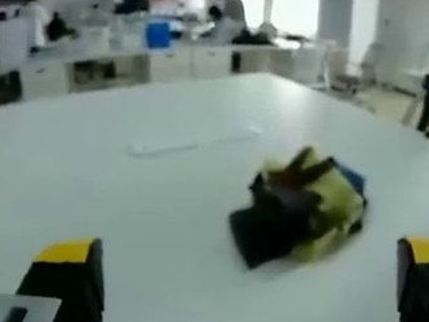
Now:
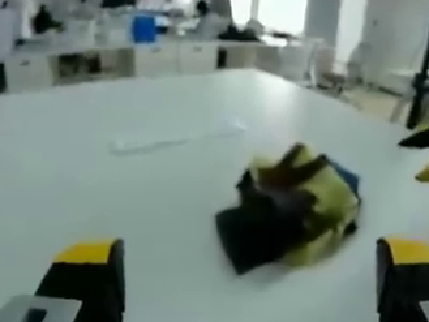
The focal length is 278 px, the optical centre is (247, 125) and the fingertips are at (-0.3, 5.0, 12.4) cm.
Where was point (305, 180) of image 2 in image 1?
[312, 182]
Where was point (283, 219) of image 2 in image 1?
[289, 217]
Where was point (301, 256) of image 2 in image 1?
[307, 252]
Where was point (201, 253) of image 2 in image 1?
[213, 252]
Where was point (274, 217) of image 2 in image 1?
[281, 215]
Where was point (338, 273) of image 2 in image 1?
[344, 269]
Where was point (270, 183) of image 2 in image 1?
[281, 183]
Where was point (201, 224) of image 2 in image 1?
[214, 225]
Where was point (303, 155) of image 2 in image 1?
[310, 158]
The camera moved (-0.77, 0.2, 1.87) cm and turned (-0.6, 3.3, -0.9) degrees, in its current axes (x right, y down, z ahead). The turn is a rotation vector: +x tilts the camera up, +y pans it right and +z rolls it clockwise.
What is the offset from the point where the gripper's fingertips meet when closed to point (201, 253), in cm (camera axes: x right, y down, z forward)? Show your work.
In image 1: (213, 252)
Lens distortion: too large to triangulate
Depth ~ 28.2 cm
Right of the camera ~ -5.1 cm
Down from the camera ~ 14.2 cm
From the fingertips = (right, down, depth) - fingertips = (-5.1, 14.2, 28.2) - (-0.3, 5.0, 12.4) = (-4.8, 9.2, 15.8) cm
Would the fingertips close on that exact spot? no
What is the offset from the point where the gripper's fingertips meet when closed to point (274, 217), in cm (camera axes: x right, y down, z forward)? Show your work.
In image 1: (281, 215)
Lens distortion: too large to triangulate
Depth ~ 27.9 cm
Right of the camera ~ 2.8 cm
Down from the camera ~ 9.6 cm
From the fingertips = (right, down, depth) - fingertips = (2.8, 9.6, 27.9) - (-0.3, 5.0, 12.4) = (3.1, 4.6, 15.5) cm
Would the fingertips close on that exact spot? no
